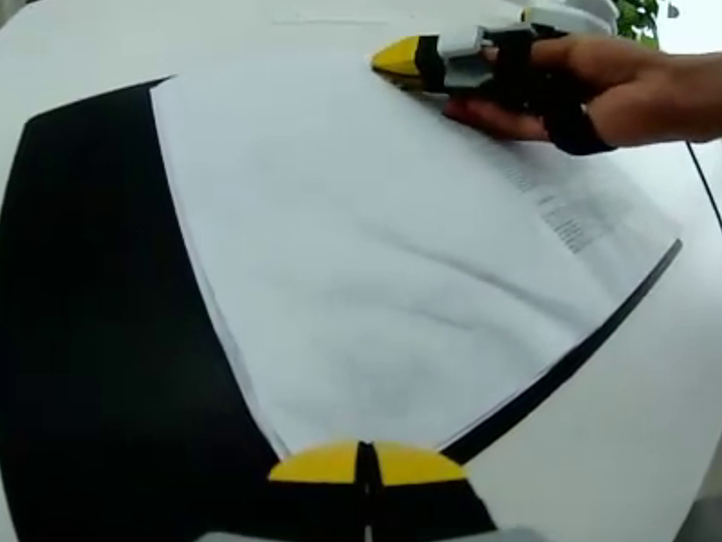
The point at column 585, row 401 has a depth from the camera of 15cm.
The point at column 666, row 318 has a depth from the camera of 20cm.
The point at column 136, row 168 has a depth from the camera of 18cm.
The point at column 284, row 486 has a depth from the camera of 8cm.
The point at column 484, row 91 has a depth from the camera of 23cm.
